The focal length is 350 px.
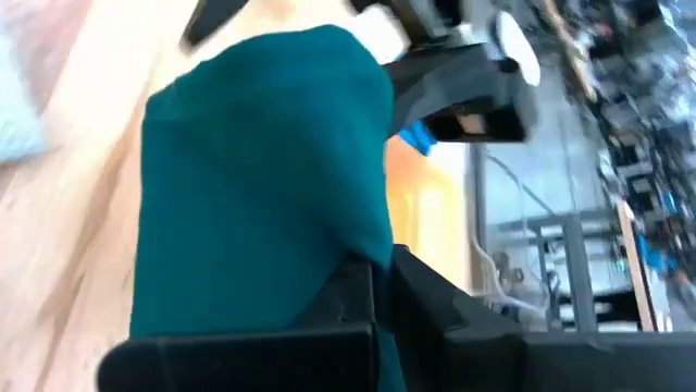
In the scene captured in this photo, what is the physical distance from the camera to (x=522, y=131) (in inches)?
6.19

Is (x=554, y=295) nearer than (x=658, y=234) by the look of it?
Yes

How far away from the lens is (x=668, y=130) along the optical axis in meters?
2.951

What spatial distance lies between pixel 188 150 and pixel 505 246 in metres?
2.624

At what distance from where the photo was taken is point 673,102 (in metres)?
2.887

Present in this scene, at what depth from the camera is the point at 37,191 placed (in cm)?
19.5

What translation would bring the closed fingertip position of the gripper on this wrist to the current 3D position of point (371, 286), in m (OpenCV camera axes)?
(-0.007, 0.001, -0.033)

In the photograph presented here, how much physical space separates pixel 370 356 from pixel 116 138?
25.4 cm

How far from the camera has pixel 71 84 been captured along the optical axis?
0.710ft

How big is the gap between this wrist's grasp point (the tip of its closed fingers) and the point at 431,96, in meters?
0.058

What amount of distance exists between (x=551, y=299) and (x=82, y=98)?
7.963 ft

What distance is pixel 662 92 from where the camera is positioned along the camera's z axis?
9.506 feet

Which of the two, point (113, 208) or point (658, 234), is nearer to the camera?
point (113, 208)

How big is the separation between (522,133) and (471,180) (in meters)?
0.459

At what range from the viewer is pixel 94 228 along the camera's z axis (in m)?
0.211

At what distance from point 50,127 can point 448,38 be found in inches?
8.88

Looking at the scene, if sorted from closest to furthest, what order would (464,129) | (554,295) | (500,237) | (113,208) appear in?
(464,129) < (113,208) < (554,295) < (500,237)

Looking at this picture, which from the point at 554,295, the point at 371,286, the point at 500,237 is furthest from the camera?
the point at 500,237

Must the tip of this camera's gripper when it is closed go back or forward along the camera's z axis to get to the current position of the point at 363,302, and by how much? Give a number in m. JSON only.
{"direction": "back", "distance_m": 0.041}

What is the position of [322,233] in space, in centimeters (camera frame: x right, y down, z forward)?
(-0.8, 0.9, 9.1)

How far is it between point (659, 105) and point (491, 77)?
3.859m

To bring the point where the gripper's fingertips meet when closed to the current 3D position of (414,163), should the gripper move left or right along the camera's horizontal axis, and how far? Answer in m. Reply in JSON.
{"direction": "right", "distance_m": 0.058}

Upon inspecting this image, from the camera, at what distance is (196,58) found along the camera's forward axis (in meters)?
0.280

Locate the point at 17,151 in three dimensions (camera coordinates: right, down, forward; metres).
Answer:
(-0.177, -0.024, 0.185)

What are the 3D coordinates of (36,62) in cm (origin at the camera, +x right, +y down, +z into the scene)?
(-18.5, -7.9, 20.6)

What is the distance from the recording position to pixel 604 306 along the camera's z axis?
6.633 feet
